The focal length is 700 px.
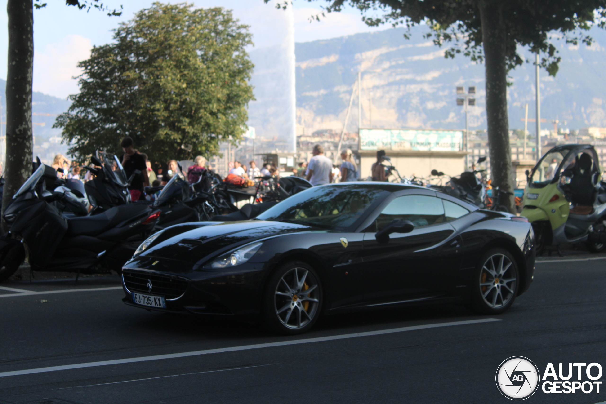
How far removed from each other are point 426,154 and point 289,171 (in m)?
8.92

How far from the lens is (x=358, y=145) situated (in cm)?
3994

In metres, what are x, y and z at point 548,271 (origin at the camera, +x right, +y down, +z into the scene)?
(3.98, 1.12, 11.31)

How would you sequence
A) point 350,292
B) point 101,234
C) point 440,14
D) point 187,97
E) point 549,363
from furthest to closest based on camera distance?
point 187,97 > point 440,14 > point 101,234 > point 350,292 > point 549,363

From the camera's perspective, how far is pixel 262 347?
562cm

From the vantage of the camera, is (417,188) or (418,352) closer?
(418,352)

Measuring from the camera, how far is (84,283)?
9367mm

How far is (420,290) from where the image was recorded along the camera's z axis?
6805mm

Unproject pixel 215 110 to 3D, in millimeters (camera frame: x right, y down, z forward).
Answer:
(-5958, -6224, 47531)

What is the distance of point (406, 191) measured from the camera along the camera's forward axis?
708 centimetres

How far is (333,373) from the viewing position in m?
4.92

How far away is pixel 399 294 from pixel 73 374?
124 inches

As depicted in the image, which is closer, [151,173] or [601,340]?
[601,340]

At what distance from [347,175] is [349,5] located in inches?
187

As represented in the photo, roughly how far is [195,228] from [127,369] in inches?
77.4

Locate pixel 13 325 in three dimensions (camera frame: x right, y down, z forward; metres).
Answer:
(-2.66, 1.13, 6.38)

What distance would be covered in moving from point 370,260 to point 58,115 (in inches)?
1797

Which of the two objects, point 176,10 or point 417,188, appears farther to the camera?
point 176,10

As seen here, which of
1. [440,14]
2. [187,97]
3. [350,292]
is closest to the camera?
[350,292]

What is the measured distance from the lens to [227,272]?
18.6 feet

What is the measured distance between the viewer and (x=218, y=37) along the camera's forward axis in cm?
5131

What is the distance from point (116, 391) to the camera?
4.37 m

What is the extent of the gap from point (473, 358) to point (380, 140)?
35.7 metres
